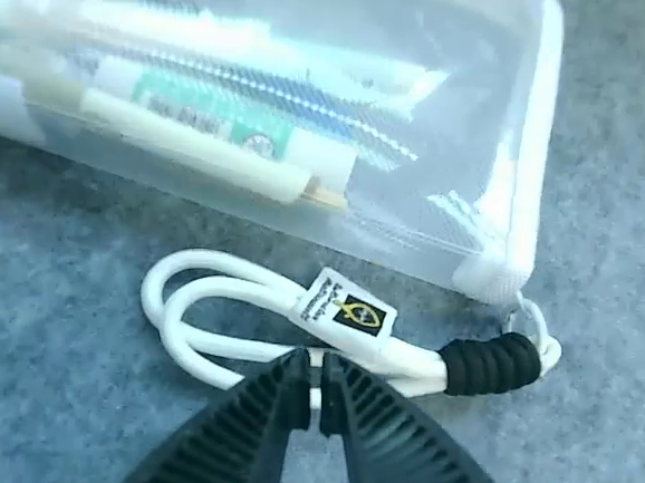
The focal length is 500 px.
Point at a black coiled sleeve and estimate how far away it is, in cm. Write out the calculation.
Position in the image: (490, 361)
Edges: (487, 341), (494, 393)
Apparent size = √((494 − 487)² + (393 − 341)²) = 52 px
True size ≈ 1.6 cm
Distance = focal length × true size / apparent size = 500 × 1.6 / 52 = 15.4 cm
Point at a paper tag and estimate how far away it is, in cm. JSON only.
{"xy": [346, 314], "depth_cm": 14.4}
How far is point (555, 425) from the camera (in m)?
0.17
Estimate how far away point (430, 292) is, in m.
0.17
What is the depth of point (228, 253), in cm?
15.8
